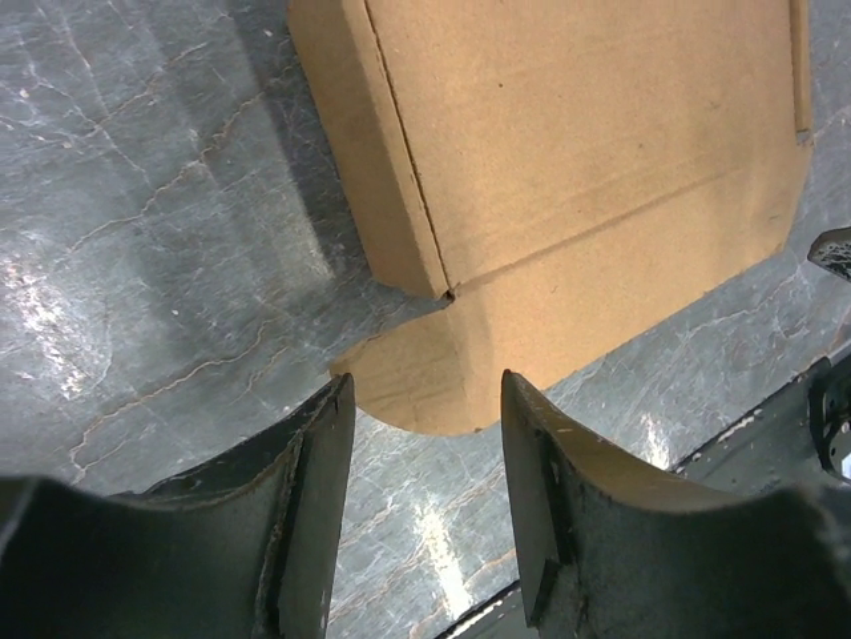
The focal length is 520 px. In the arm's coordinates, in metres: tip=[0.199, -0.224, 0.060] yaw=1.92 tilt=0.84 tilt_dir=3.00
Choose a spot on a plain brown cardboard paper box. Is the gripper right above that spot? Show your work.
Plain brown cardboard paper box: at (563, 165)
Spot straight below the gripper: (414, 383)
Error right in the image ~ 0.047 m
Error up in the image ~ 0.064 m
Image right, in the arm's axes = (cos(yaw), sin(yaw)) = (cos(1.92), sin(1.92)) = (-0.342, 0.940)
Image up, in the arm's axes = (-sin(yaw), cos(yaw)) = (-0.940, -0.342)
Move = error right * image right + error up * image up = 0.047 * (-0.342, 0.940) + 0.064 * (-0.940, -0.342) = (-0.076, 0.022) m
Target = tip + move = (0.199, -0.224) + (-0.076, 0.022) = (0.123, -0.202) m
Distance to move = sqrt((-0.076)**2 + 0.022**2) = 0.079 m
Lined up (within 0.02 m)? 0.079 >= 0.02, so no
